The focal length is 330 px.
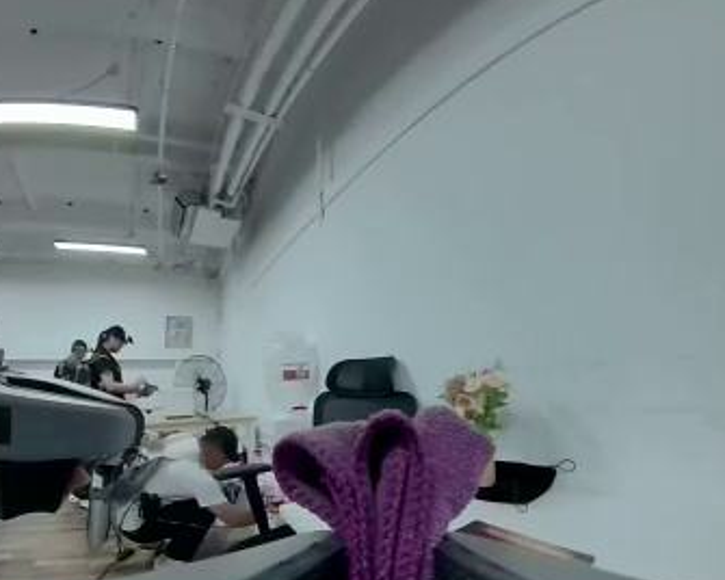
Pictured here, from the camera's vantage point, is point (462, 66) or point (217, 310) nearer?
point (462, 66)

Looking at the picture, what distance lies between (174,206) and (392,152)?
10.216 ft

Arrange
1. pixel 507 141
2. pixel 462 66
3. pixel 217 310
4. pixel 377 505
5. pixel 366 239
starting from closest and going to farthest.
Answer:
1. pixel 377 505
2. pixel 507 141
3. pixel 462 66
4. pixel 366 239
5. pixel 217 310

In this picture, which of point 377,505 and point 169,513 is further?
point 169,513

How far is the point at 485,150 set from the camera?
1.104 metres

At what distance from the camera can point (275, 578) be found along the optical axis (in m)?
0.058

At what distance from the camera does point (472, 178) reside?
3.716 feet

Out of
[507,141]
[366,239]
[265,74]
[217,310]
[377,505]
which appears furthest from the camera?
[217,310]

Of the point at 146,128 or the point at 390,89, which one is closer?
the point at 390,89

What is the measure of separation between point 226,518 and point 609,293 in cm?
191.4

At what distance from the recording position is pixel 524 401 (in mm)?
806

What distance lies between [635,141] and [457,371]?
853 millimetres

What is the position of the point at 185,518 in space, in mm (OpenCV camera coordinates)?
(-958, 1115, 1322)

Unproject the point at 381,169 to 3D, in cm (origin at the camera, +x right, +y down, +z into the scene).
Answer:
(9.1, -60.8, 165.9)

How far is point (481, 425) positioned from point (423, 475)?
0.712m

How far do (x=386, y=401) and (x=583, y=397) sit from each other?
0.746m

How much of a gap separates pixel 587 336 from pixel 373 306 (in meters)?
0.984

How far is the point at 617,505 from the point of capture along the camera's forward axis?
46.5 centimetres

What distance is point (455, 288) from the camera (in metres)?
1.114

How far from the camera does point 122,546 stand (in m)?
1.211

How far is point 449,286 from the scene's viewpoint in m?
1.143

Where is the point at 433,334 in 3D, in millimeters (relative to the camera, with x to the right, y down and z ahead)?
(261, 158, 1168)

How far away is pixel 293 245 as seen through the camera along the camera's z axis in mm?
2607
